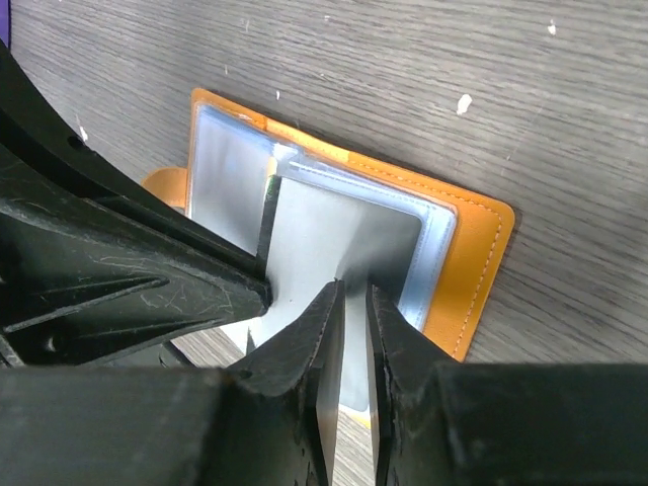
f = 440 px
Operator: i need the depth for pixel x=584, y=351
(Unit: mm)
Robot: Somewhere near 117 millimetres.
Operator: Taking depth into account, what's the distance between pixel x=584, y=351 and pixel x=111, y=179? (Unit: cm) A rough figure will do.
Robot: About 16 centimetres apart.
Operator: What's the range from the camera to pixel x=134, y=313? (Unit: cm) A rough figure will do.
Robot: Approximately 16 centimetres.
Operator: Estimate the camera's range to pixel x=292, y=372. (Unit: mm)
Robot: Looks like 75 millimetres.
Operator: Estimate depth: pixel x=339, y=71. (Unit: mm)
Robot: About 155 millimetres from the camera.
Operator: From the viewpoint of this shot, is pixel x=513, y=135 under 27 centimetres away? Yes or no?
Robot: Yes
